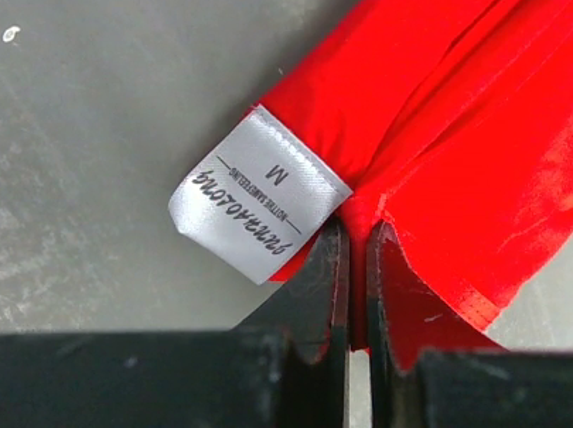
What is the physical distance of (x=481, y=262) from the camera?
148 mm

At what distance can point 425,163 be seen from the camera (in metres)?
0.138

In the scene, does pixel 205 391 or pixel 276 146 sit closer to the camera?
pixel 205 391

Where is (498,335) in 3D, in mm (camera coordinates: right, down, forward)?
(72, 42, 185)

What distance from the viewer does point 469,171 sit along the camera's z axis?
14.1 centimetres

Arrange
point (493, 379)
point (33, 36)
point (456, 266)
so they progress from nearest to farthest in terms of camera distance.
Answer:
point (493, 379) → point (33, 36) → point (456, 266)

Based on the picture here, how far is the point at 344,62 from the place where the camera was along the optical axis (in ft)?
0.423

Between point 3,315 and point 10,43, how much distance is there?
0.215ft

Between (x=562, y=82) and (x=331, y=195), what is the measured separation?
0.069m

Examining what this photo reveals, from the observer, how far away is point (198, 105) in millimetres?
139

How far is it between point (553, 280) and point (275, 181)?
0.112 metres

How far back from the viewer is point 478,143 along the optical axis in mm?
139

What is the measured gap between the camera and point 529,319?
0.186 m

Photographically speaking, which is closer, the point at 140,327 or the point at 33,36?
the point at 33,36

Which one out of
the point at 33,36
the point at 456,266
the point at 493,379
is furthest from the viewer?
the point at 456,266

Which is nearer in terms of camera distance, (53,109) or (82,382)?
(82,382)

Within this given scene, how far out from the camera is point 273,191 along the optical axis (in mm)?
134

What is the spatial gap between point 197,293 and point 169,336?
0.394 ft

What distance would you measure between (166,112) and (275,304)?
0.218ft

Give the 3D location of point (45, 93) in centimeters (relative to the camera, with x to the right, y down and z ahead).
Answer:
(-5.4, -2.8, 13.1)

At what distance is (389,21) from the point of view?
0.416 feet

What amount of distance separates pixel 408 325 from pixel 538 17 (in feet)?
0.301

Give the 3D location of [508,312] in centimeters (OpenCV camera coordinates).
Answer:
(7.5, 3.4, 18.3)
